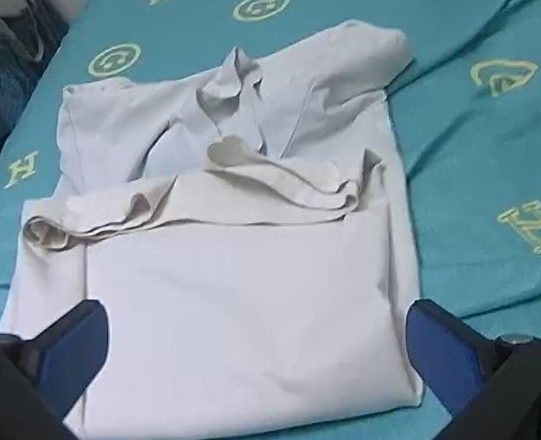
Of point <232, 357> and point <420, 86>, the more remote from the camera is point <420, 86>.
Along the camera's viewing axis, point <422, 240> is 15 in out.
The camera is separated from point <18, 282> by 16 in.
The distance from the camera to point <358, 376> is 11 in.
